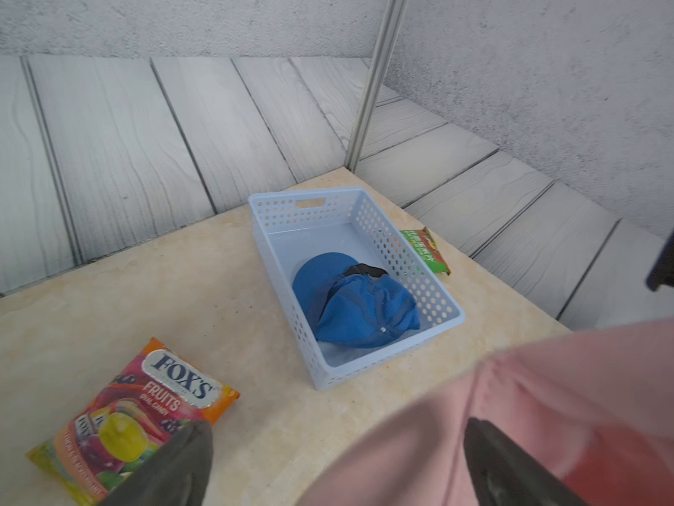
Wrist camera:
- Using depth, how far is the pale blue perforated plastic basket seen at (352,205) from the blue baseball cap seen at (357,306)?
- 0.249 m
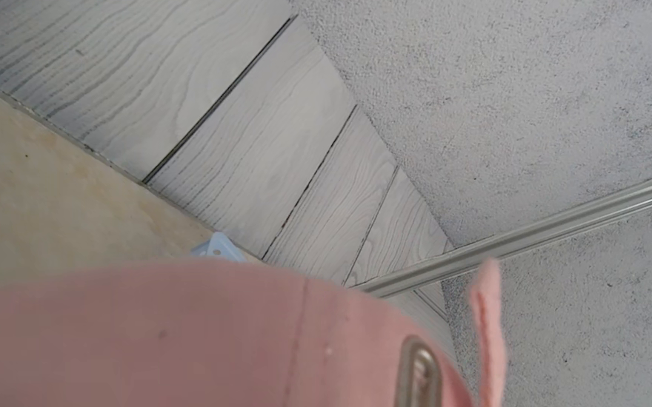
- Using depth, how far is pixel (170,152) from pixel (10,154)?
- 0.152 m
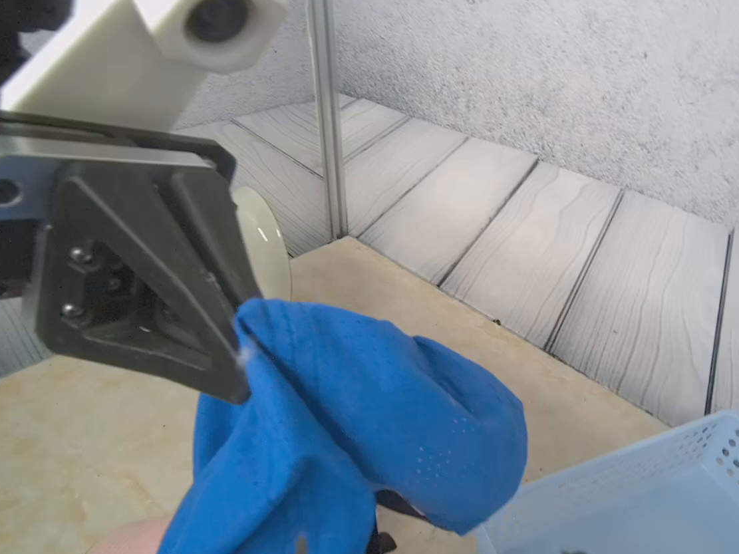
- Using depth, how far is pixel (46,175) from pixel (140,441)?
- 0.471 m
